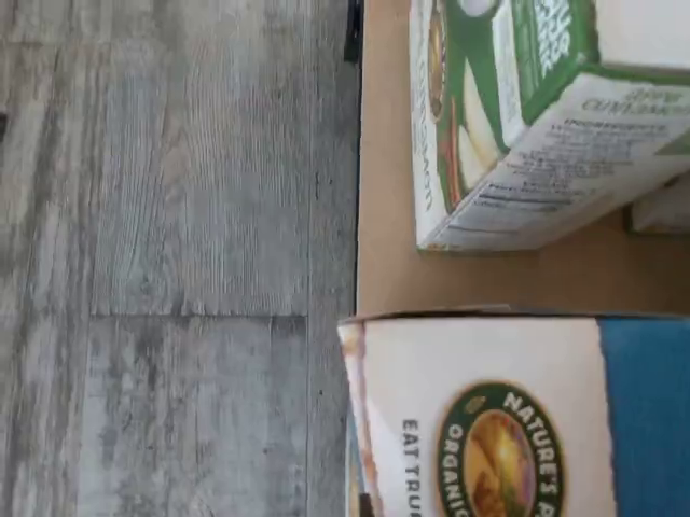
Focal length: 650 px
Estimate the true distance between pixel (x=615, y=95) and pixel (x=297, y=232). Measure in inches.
11.3 in
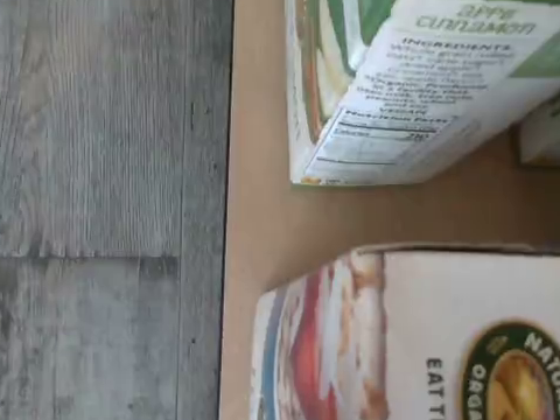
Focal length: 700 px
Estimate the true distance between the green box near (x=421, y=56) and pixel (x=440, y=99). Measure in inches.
1.3 in
